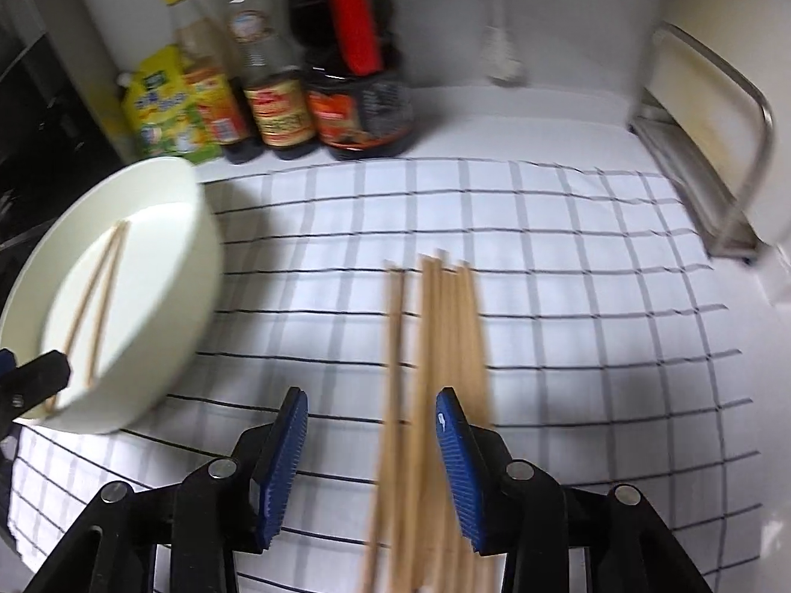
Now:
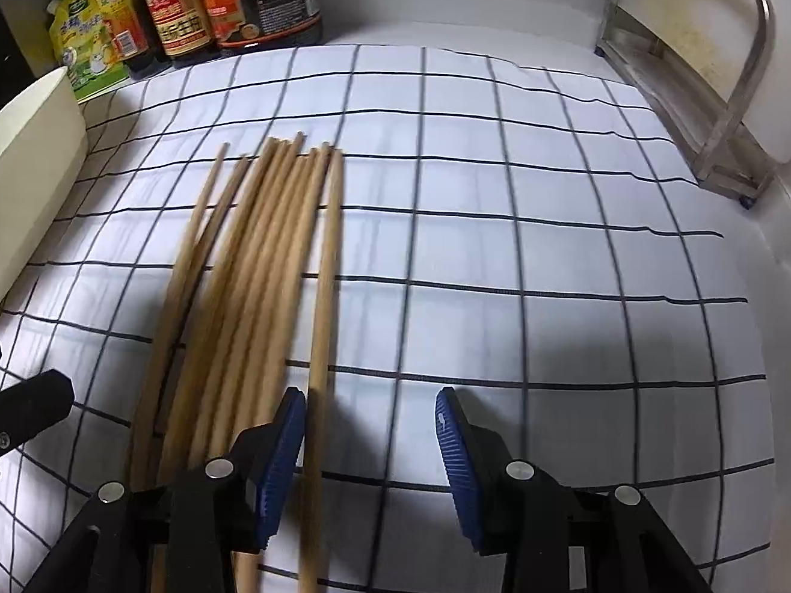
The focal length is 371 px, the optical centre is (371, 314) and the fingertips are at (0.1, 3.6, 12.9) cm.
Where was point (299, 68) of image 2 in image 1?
[422, 182]
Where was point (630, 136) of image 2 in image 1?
[664, 232]
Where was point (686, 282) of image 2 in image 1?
[699, 346]
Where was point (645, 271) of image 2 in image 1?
[671, 343]
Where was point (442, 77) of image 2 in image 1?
[531, 195]
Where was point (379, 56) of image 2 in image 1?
[481, 173]
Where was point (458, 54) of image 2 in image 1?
[537, 166]
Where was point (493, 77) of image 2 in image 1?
[566, 190]
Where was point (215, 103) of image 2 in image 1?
[348, 210]
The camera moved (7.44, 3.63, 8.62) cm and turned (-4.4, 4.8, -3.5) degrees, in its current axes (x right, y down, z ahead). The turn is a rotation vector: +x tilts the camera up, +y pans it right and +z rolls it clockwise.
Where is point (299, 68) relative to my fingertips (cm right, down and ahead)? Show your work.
Match in image 1: (422, 182)
Lens distortion: too large to triangulate
Depth by eye ≈ 21.4 cm
Right of the camera ≈ -5.0 cm
Down from the camera ≈ -17.2 cm
Offset = (right, down, depth) - fingertips = (-5.0, -17.2, 21.4) - (0.1, 3.6, 12.9) = (-5.1, -20.8, 8.5) cm
Would closing now pinch that exact spot? no
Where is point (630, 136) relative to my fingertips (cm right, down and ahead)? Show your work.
Match in image 1: (664, 232)
Lens distortion: too large to triangulate
Depth by eye ≈ 16.9 cm
Right of the camera ≈ 16.1 cm
Down from the camera ≈ -11.1 cm
Offset = (right, down, depth) - fingertips = (16.1, -11.1, 16.9) - (0.1, 3.6, 12.9) = (16.0, -14.7, 4.0) cm
Would closing now pinch that exact spot? no
